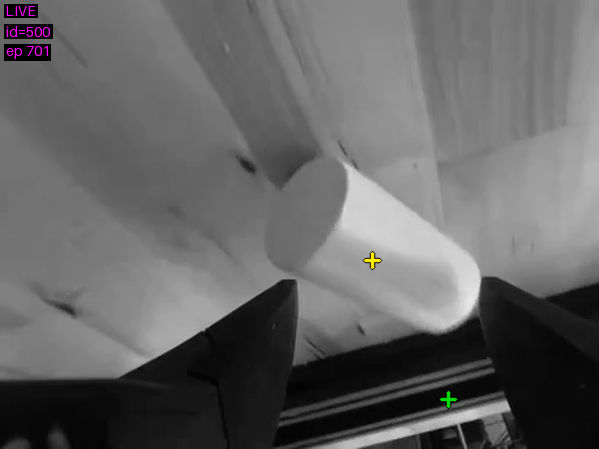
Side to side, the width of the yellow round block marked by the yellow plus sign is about 0.029m.
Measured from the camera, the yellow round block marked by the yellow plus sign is 0.098m away.
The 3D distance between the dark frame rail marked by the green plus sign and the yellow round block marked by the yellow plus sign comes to 0.127m.
